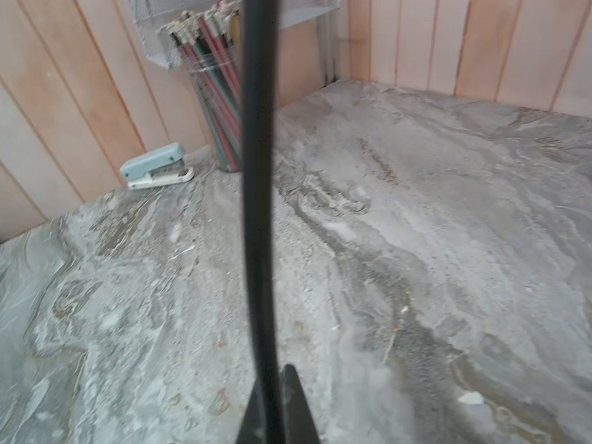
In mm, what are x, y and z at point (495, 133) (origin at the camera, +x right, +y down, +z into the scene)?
(246, -104, 389)

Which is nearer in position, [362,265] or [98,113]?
[362,265]

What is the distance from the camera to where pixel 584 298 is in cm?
22.1

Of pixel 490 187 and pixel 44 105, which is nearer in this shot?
pixel 490 187

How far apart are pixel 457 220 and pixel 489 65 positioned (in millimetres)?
319

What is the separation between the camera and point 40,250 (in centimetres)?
37.0

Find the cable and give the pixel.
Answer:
(259,157)

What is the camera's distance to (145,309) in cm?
27.2

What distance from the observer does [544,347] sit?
0.20 meters

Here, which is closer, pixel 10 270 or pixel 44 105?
pixel 10 270

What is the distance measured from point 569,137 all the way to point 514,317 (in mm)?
257

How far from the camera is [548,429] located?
0.17m

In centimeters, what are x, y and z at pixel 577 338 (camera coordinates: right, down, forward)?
(17.4, 6.7, 20.3)

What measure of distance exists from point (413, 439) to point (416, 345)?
5.3cm

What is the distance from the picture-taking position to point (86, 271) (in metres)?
0.33

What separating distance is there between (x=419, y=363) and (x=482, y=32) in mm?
476

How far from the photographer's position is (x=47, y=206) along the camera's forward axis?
49.4 cm

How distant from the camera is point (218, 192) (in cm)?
39.7
